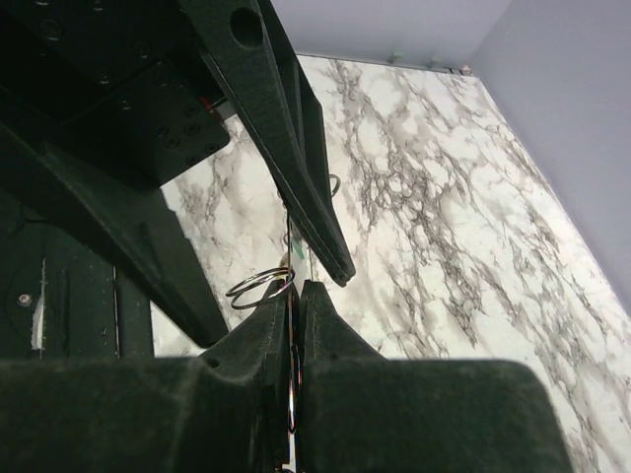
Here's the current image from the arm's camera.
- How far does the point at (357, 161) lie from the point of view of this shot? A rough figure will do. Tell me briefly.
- I'd say 60 cm.
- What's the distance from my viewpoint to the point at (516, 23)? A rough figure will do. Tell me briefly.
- Its depth is about 78 cm.
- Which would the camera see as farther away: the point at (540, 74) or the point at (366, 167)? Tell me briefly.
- The point at (540, 74) is deeper.
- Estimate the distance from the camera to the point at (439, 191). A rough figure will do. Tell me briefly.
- 62 cm, roughly.
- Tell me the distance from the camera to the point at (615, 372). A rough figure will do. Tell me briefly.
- Around 55 cm.
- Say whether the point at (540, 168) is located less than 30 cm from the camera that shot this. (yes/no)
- no
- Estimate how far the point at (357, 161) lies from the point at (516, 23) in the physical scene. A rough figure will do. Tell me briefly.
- ~50 cm
